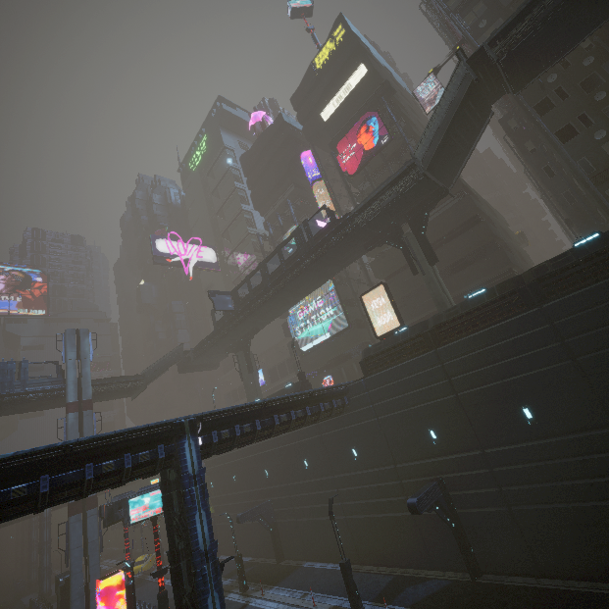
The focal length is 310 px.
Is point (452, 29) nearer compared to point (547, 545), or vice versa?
point (547, 545)

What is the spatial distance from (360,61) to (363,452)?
4354cm

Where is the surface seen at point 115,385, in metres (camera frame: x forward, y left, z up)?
(36.25, 21.68, -9.29)

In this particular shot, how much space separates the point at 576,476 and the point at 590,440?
1.85 m

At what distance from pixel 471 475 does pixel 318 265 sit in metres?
19.5

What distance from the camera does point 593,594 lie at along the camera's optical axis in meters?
13.4

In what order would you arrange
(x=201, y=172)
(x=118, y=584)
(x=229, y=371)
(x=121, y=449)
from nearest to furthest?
1. (x=121, y=449)
2. (x=118, y=584)
3. (x=229, y=371)
4. (x=201, y=172)

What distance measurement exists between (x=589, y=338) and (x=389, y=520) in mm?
16438

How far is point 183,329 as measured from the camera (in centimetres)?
7763

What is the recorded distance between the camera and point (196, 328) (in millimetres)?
76714

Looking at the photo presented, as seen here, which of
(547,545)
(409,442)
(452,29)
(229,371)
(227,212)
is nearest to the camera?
(547,545)

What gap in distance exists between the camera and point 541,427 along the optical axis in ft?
51.7

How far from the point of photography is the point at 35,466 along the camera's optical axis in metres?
11.3

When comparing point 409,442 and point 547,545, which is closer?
point 547,545

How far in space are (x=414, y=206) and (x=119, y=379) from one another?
36480 mm

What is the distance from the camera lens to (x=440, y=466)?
19.0m

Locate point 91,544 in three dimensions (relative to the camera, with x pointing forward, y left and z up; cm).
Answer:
(2823, 1888, -2130)

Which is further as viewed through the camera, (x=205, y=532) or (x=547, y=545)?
(x=547, y=545)

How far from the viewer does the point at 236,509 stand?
3402cm

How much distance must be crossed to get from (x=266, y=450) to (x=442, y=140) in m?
30.5

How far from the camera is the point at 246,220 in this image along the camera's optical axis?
210 ft

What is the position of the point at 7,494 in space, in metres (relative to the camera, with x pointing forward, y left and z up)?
(10.72, 9.99, -6.39)

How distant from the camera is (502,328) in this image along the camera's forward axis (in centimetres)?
1696
